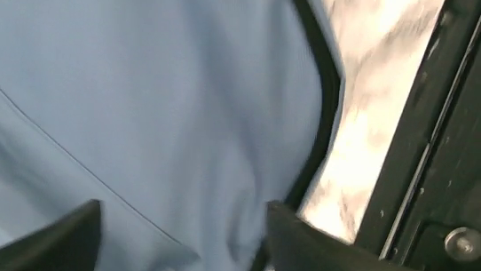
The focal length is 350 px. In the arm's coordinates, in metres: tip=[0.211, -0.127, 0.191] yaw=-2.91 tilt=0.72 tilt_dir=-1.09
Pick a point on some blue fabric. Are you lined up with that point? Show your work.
Blue fabric: at (145, 90)
Where the gripper would land, going straight down: (211, 176)
Gap right in the image ≈ -0.039 m
Gap up in the image ≈ 0.051 m
Image right, in the arm's axes = (cos(yaw), sin(yaw)) = (cos(-2.91), sin(-2.91)) = (-0.973, -0.230)
Image up, in the arm's axes = (-sin(yaw), cos(yaw)) = (0.230, -0.973)
Move = gap right × image right + gap up × image up = -0.039 × (-0.973, -0.230) + 0.051 × (0.230, -0.973) = (0.050, -0.041) m
New position = tip + move = (0.211, -0.127) + (0.050, -0.041) = (0.261, -0.168) m
Length of the move = √(0.050² + (-0.041)²) = 0.065 m
Lined up (within 0.02 m)? 0.065 ≥ 0.02, so no
